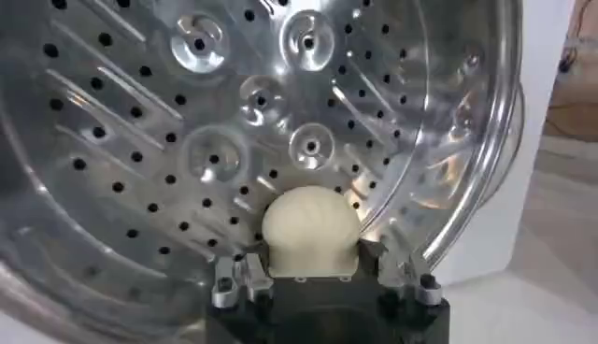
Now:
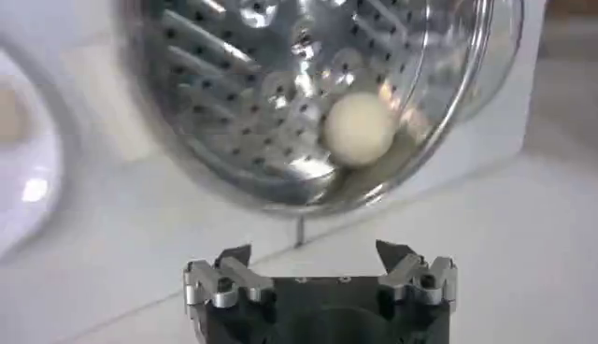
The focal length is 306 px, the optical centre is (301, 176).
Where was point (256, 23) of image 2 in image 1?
[194, 66]
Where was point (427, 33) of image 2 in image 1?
[422, 127]
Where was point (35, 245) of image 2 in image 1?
out of view
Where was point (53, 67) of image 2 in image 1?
out of view
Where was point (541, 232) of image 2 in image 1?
out of view
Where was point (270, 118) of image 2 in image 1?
[192, 195]
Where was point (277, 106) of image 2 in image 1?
[207, 180]
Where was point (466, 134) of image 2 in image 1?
hidden
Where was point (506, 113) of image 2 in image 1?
[497, 224]
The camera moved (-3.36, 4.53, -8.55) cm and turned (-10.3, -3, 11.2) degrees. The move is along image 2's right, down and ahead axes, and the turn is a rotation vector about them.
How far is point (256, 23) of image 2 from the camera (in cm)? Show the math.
In image 1: (194, 66)
Lens distortion: small
Without the rotation = (194, 66) rotated by (10.3, 3, -11.2) degrees = (178, 26)
Parallax in x = 178 - 256 = -78 px
Pixels from centre = 178 - 301 = -123 px
Depth = (focal length · move right - pixels from centre · move ahead) / parallax = (306 · (-3.36) - (-123) · (-8.55)) / (-78) = (-1028.16 - 1051.65) / (-78) = -2079.81 / (-78) = 26.7 cm
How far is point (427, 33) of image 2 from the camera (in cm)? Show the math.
In image 1: (422, 127)
Lens distortion: small
Without the rotation = (422, 127) rotated by (10.3, 3, -11.2) degrees = (430, 40)
Parallax in y = 40 - 33 = 7 px, too small to triangulate
Depth ≈ 31.1 cm
